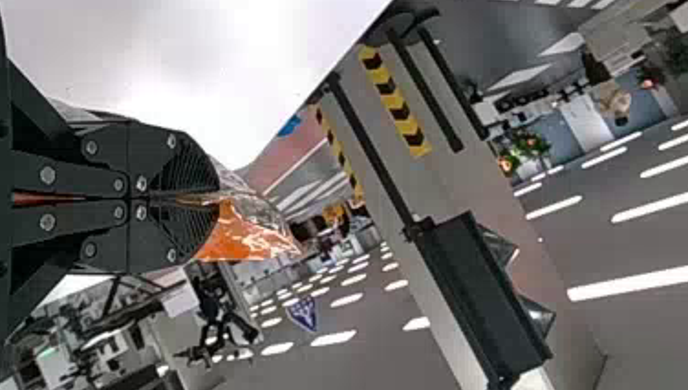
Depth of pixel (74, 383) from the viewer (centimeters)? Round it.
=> It's roughly 802 centimeters from the lens.
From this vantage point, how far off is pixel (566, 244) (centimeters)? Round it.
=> Looks like 565 centimeters.
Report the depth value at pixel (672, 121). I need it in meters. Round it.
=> Somewhere near 11.52 meters.
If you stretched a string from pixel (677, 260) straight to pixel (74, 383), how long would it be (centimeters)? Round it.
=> Straight line: 1021 centimeters.
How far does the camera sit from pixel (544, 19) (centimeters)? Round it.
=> That's 412 centimeters.
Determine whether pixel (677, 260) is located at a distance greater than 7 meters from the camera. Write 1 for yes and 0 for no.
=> 0
